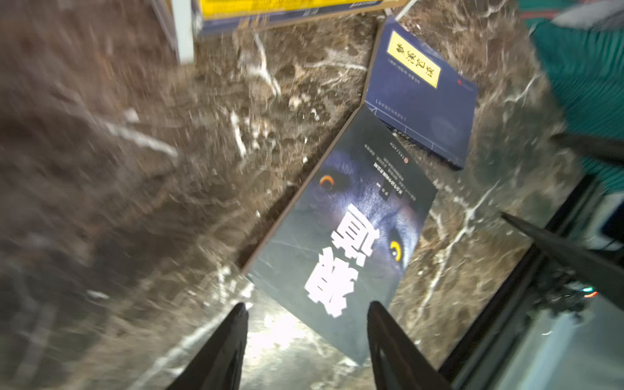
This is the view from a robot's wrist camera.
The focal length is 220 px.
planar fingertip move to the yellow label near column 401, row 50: 13.4 centimetres right, then 11.0 centimetres up
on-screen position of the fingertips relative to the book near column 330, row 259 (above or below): below
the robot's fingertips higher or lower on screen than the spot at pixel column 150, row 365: higher
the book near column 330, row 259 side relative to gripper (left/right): right
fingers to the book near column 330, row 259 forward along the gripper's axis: 9.9 centimetres
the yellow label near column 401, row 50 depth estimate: 29.4 centimetres
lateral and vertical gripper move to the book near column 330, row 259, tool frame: 2.6 centimetres right, then 6.4 centimetres down
